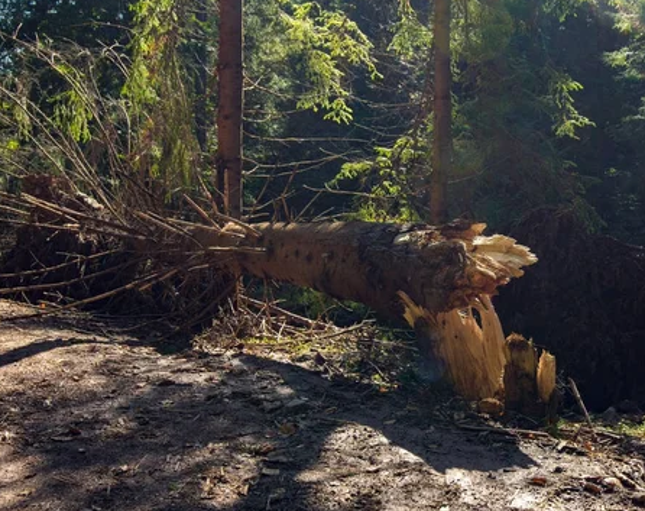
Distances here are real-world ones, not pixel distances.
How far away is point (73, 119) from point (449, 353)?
5385 millimetres

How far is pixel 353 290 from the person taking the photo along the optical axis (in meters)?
6.27

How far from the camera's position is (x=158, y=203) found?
7.87m

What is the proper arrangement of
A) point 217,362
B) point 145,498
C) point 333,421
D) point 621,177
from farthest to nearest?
1. point 621,177
2. point 217,362
3. point 333,421
4. point 145,498

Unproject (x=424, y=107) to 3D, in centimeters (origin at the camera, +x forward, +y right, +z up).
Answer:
(1057, 132, 192)

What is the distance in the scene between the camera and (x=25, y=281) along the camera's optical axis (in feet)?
29.1

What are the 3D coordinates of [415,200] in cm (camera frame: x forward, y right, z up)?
(1103, 126, 74)

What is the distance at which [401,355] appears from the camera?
262 inches

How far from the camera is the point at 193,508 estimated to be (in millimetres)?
3490

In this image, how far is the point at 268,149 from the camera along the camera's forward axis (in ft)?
61.4

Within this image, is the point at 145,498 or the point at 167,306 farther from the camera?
the point at 167,306

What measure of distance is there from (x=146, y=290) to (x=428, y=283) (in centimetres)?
370

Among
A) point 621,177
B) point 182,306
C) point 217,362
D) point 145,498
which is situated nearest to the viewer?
point 145,498

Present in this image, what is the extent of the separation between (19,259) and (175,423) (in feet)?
16.7

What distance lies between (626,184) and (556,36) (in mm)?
4426

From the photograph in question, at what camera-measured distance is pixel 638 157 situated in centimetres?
2069

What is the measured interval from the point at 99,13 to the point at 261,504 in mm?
17658

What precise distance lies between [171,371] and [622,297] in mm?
4509

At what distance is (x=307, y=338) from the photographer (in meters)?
7.38

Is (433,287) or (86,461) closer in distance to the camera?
(86,461)

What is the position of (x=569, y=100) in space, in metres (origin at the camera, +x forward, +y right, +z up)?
(12.82, 3.91, 2.45)

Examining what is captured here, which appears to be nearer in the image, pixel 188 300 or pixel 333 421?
pixel 333 421

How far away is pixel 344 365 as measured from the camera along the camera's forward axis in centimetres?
641
